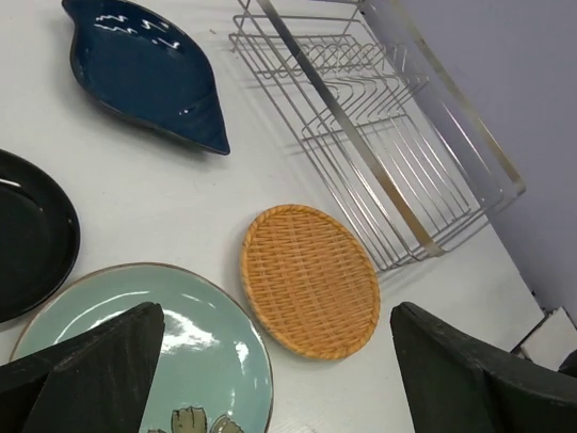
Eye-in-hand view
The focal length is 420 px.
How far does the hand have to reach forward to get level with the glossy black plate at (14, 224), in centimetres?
Roughly 14.3 centimetres ahead of the tips.

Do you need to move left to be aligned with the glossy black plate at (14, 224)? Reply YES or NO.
YES

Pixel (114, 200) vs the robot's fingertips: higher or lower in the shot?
Pixel (114, 200) is higher in the shot.

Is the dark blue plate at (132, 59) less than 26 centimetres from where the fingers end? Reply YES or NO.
NO

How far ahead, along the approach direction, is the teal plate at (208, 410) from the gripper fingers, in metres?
Close to 0.039 metres.

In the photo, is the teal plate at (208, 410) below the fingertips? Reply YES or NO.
YES.

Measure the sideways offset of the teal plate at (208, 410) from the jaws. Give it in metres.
About 0.064 metres left, I think.

